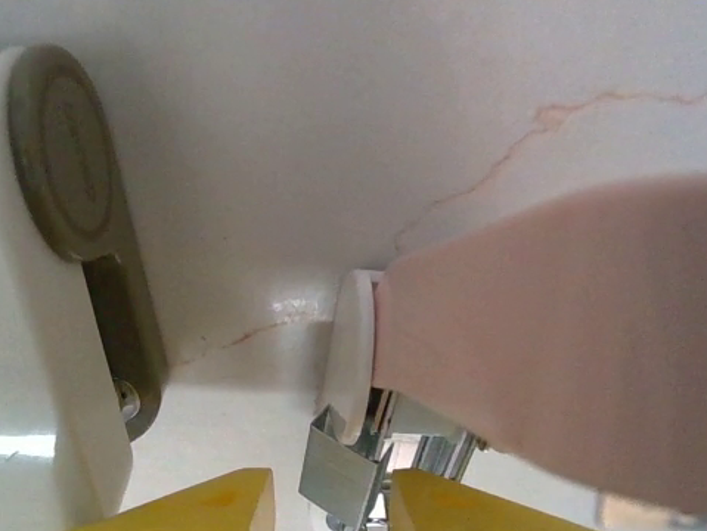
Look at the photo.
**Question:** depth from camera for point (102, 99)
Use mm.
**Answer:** The depth is 79mm.

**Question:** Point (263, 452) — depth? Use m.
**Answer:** 0.112m or so.

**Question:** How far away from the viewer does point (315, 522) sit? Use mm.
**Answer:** 119mm or so.

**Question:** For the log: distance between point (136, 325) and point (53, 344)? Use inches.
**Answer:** My estimate is 1.1in.

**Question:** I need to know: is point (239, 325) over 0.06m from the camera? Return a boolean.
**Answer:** true

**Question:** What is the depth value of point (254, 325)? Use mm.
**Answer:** It's 98mm away.

